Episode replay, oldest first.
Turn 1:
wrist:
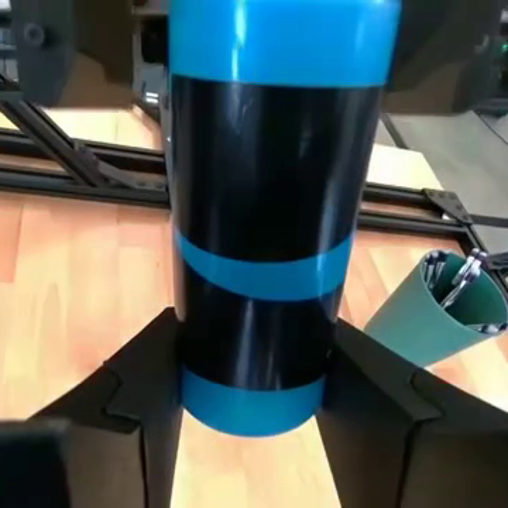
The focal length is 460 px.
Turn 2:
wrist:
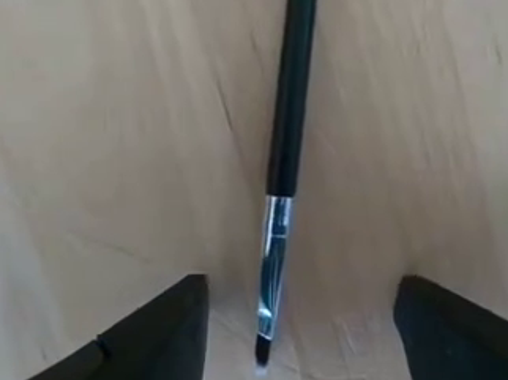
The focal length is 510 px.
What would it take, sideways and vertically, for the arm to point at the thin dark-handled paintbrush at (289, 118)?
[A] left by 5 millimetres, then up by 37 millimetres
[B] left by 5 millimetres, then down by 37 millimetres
[A] left by 5 millimetres, then up by 37 millimetres
